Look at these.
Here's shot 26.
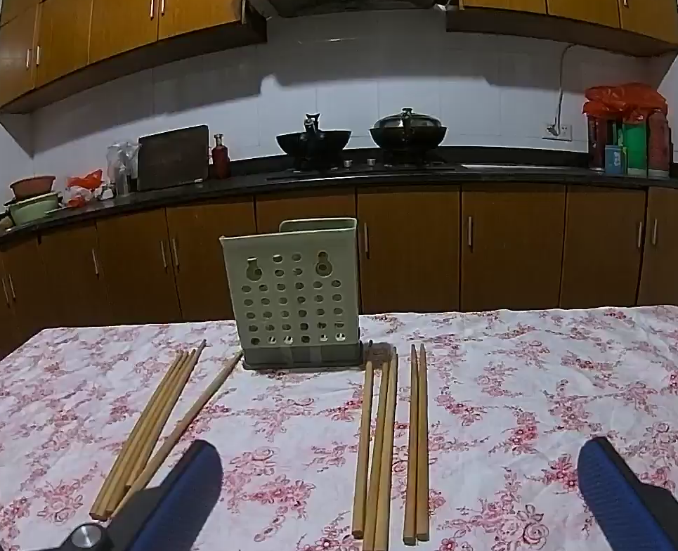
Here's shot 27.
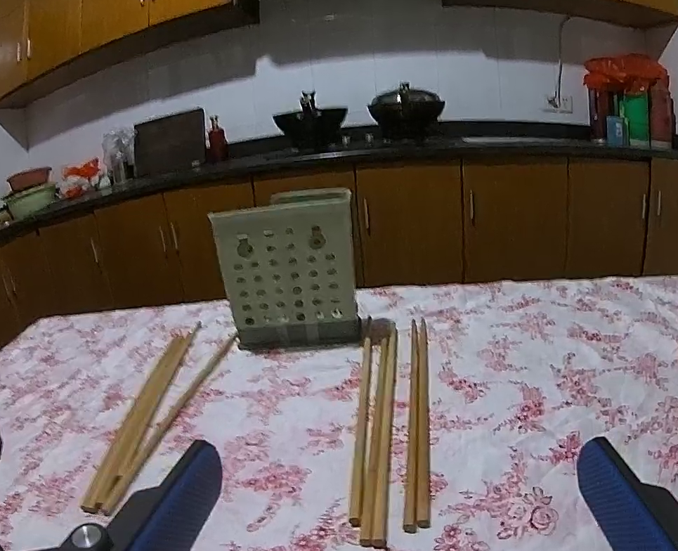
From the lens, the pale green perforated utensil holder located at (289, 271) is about 0.41 m away.
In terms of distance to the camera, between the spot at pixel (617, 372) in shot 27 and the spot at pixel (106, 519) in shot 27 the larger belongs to the spot at pixel (617, 372) in shot 27.
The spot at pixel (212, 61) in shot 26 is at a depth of 1.98 m.
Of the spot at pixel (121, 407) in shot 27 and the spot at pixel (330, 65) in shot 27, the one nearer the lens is the spot at pixel (121, 407) in shot 27.
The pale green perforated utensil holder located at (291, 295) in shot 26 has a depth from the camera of 0.42 m.
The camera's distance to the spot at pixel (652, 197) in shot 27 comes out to 1.38 m.
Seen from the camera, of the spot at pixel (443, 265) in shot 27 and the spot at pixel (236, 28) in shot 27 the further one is the spot at pixel (236, 28) in shot 27.
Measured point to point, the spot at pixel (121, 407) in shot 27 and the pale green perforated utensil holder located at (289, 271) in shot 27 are 0.21 m apart.
